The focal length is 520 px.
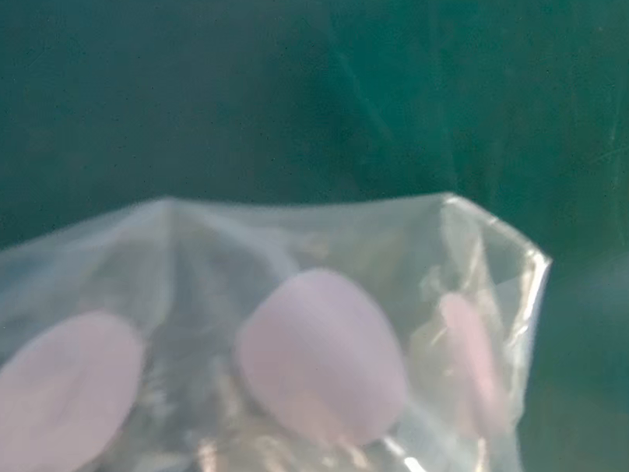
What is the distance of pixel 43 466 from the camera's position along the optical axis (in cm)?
7.2

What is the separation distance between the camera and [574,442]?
0.194 metres

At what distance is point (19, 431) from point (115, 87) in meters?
0.049

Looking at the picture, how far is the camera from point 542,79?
149 millimetres

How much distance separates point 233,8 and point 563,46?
0.102 metres

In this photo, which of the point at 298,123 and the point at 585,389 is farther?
the point at 585,389

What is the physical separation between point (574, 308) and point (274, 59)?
0.133 meters

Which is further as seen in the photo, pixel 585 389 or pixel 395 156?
pixel 585 389

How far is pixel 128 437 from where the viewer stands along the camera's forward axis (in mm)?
81

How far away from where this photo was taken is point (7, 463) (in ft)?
0.225

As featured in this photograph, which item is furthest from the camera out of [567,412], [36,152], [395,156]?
[567,412]

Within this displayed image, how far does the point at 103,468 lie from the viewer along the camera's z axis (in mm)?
78

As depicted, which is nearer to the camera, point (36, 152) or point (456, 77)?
point (36, 152)

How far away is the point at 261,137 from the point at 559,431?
5.96 inches

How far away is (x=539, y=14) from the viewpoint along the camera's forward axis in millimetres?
144

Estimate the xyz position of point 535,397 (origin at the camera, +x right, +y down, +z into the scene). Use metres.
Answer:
(0.067, 0.048, 0.170)

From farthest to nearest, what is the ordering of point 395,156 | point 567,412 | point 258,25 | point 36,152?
point 567,412
point 395,156
point 258,25
point 36,152

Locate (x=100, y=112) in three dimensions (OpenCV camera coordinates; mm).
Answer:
(-32, -16, 74)

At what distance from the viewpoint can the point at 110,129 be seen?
7.5 centimetres

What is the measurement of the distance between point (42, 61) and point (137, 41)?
0.014m

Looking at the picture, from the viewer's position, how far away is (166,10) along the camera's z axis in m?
0.079

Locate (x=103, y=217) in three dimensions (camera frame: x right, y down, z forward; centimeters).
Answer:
(-3.2, -0.2, 7.6)

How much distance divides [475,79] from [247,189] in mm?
67
